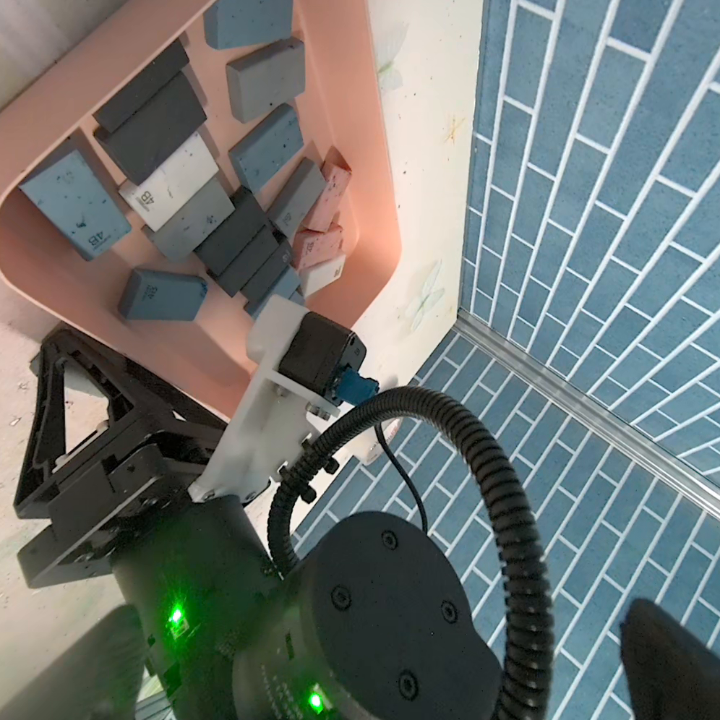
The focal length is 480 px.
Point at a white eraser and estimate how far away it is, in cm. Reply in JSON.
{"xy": [183, 173], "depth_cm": 23.4}
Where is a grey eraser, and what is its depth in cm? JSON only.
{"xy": [265, 77], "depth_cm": 24.3}
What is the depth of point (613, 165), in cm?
46.8
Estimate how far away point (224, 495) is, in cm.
19.8
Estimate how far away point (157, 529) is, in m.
0.183
